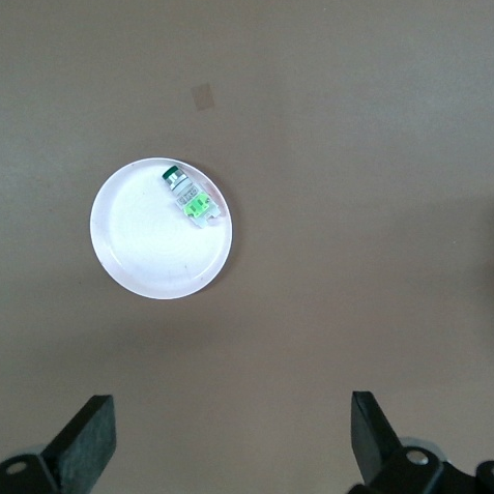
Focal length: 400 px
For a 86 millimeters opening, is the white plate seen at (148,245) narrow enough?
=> No
